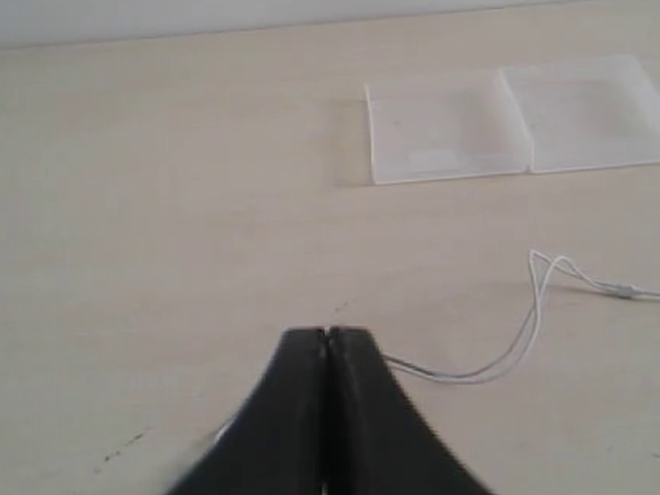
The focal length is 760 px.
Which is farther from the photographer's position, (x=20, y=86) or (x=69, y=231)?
(x=20, y=86)

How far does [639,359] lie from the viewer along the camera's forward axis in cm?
34.6

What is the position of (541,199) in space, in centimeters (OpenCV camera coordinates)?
(12.2, -2.8, 44.1)

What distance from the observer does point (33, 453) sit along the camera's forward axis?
335mm

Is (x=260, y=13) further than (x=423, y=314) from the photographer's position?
Yes

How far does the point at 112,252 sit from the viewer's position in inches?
17.21

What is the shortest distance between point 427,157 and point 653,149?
13.6 centimetres

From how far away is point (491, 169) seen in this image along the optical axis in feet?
1.537

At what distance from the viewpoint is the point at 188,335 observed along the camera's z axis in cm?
38.1

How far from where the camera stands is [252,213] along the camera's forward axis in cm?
45.5

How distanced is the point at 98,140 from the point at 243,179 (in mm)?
125

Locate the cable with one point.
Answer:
(534,314)

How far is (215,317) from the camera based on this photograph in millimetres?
389

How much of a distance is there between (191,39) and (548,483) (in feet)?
1.638

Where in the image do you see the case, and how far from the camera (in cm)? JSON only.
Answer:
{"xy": [522, 121], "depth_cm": 50.1}

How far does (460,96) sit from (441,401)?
0.892 feet

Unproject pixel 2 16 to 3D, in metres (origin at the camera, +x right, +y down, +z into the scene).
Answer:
(-0.289, -0.204, 0.662)

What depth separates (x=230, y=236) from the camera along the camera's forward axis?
44.0 cm

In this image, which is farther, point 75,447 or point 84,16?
point 84,16
